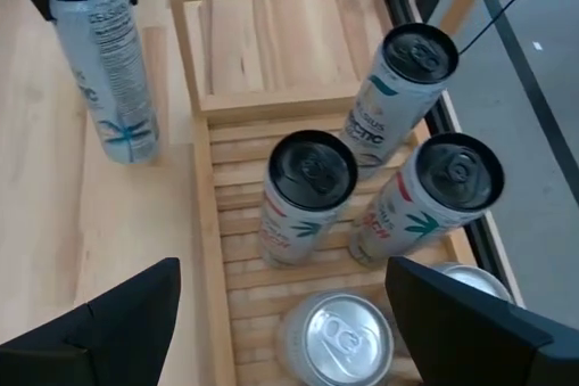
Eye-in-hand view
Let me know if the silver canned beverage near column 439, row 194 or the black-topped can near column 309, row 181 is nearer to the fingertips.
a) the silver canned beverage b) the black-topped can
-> b
